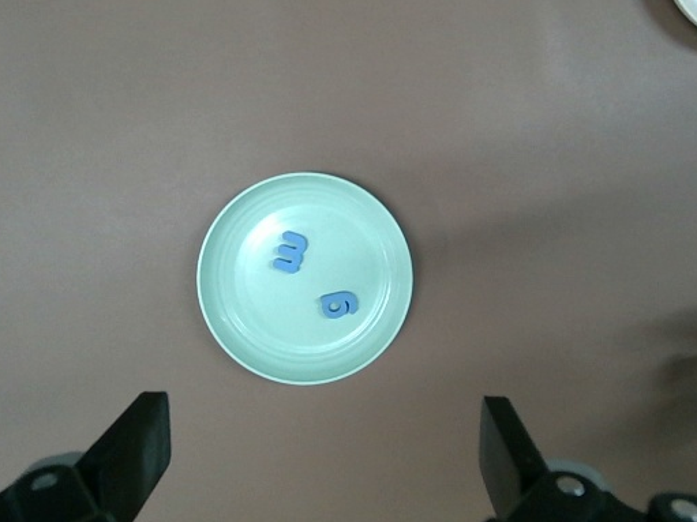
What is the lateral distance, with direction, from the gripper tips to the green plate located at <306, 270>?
4.2cm left to line up with the green plate located at <306, 270>.
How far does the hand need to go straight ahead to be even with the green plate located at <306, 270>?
34.6cm from the fingertips.
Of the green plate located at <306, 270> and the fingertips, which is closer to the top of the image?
The green plate located at <306, 270> is nearer the top of the image than the fingertips.
